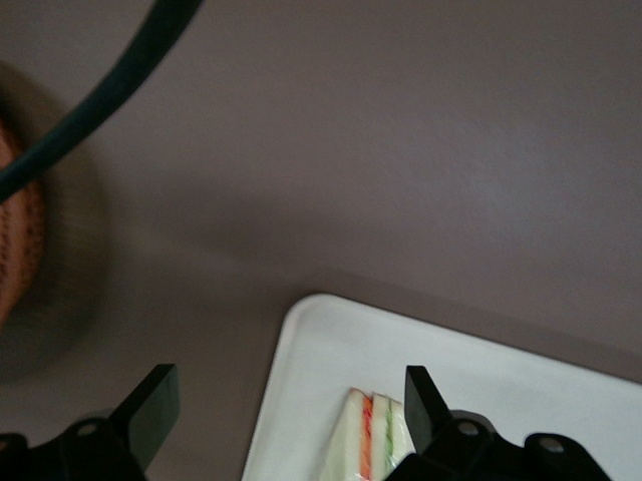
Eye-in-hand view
the sandwich seen at 376,439–the tray seen at 502,376 distance: 0.113 m
lens-to-sandwich seen at 376,439 distance: 0.311 m
deeper of the point at 405,357 and the point at 435,411: the point at 405,357
range to the tray seen at 502,376: 0.313 m
depth at the point at 554,311: 0.303 m
estimated depth of the point at 165,160: 0.316 m
